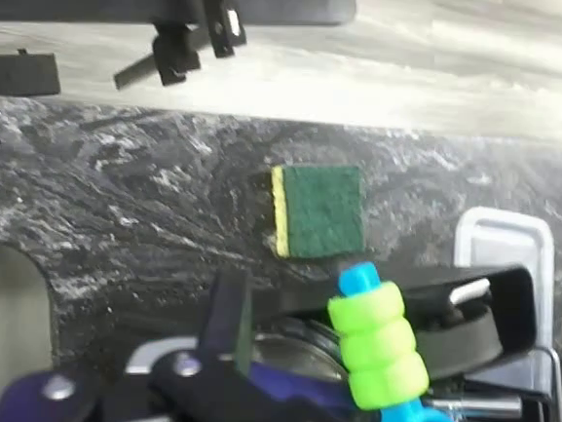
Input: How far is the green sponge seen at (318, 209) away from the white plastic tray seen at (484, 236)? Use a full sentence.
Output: The distance from the green sponge seen at (318, 209) to the white plastic tray seen at (484, 236) is 22.0 centimeters.
